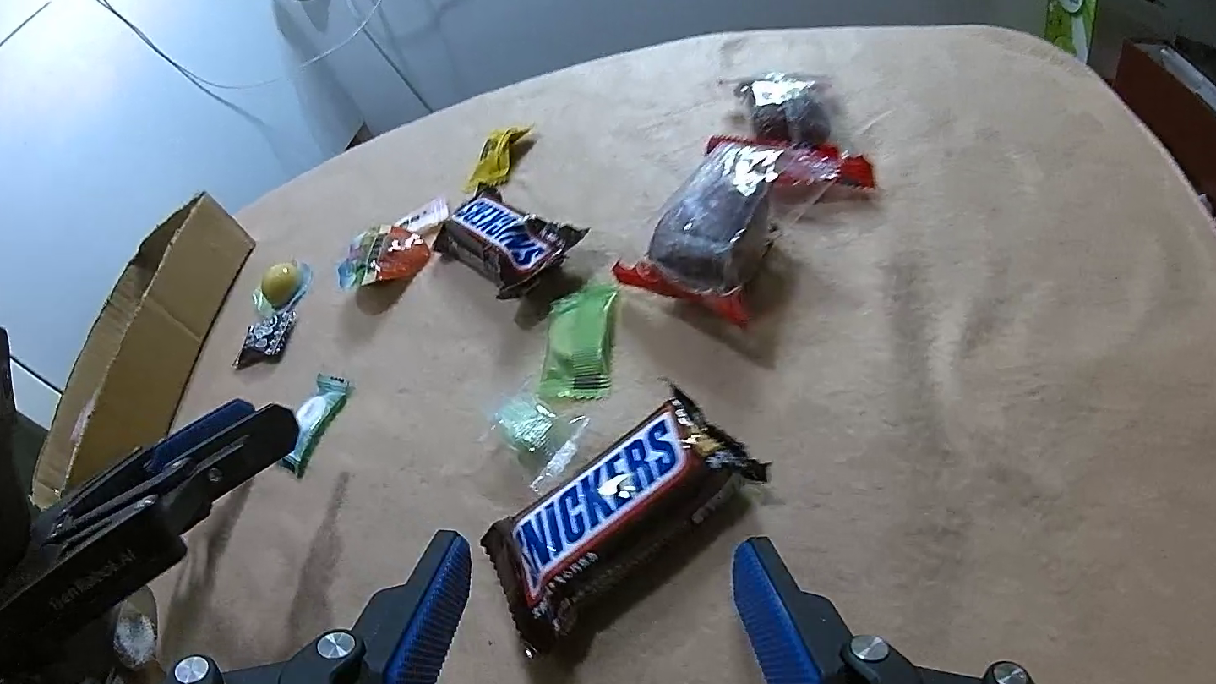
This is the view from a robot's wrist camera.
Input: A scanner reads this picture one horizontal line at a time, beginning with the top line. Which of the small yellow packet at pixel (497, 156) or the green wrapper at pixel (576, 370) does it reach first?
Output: the small yellow packet
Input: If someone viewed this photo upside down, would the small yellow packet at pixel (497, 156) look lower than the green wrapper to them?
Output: yes
